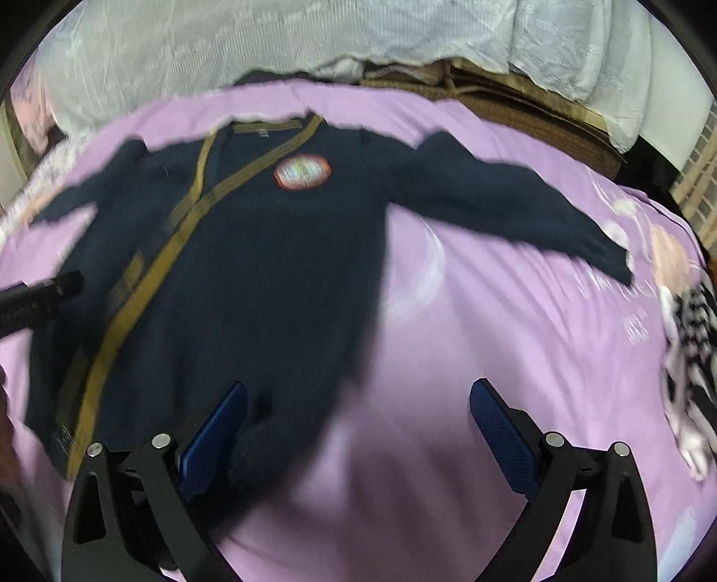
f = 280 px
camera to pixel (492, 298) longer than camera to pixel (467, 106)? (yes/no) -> No.
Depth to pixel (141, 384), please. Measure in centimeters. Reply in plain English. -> Roughly 11.4 cm.
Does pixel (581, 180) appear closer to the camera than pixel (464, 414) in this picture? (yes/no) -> No.
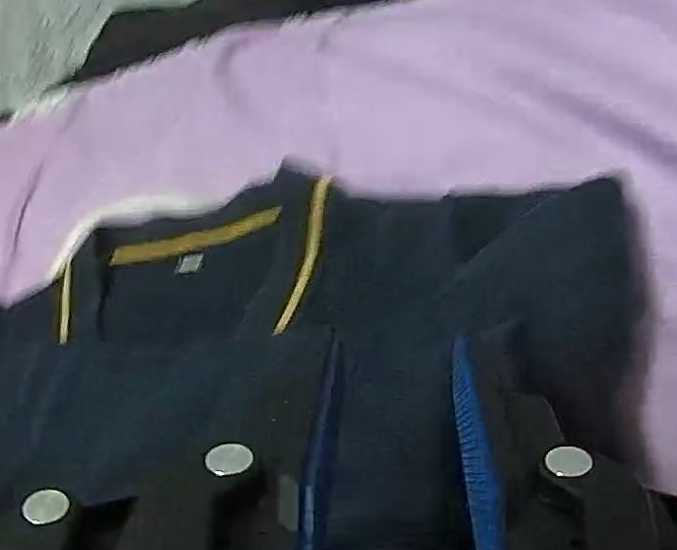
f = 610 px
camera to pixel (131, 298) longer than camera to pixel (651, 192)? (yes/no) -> Yes.
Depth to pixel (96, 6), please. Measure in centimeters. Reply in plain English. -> Roughly 50.3 cm.
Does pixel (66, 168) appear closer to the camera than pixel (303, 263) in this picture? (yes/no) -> No.
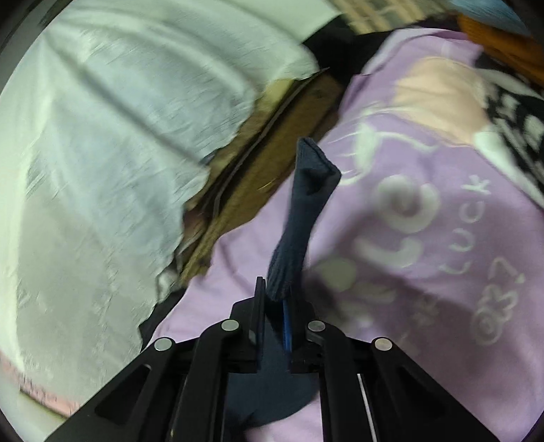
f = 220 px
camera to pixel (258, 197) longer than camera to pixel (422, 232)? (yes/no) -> Yes.
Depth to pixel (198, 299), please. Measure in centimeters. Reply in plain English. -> Roughly 30.7 cm.
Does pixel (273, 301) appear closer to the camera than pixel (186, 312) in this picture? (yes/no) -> Yes.
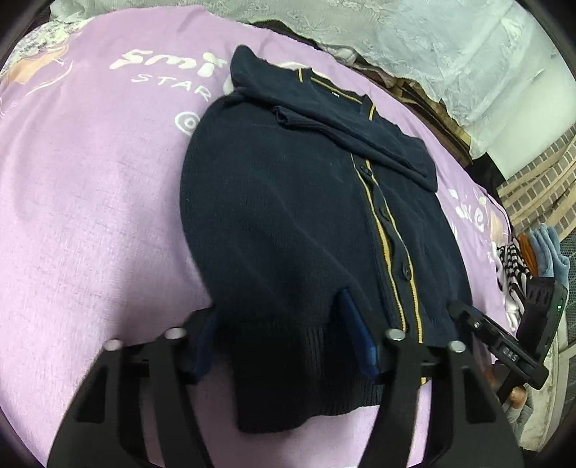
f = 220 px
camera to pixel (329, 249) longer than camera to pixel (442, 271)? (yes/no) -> No.
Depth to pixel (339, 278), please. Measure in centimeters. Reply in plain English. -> Roughly 11.6 cm.
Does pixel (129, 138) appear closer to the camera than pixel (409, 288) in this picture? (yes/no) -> Yes.
